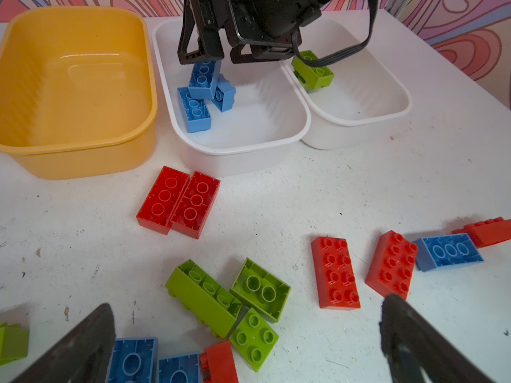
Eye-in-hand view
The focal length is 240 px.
Prompt: Suppose an object were set at the exact midpoint of the blue brick at <451, 251> and the red lego at <336, 286>. Would it show up left of the blue brick at <451, 251> in the image?
Response: Yes.

Prompt: After a horizontal flip of the image, would the red lego at <336, 286> sit on the left side of the blue brick at <451, 251>?
Response: No.

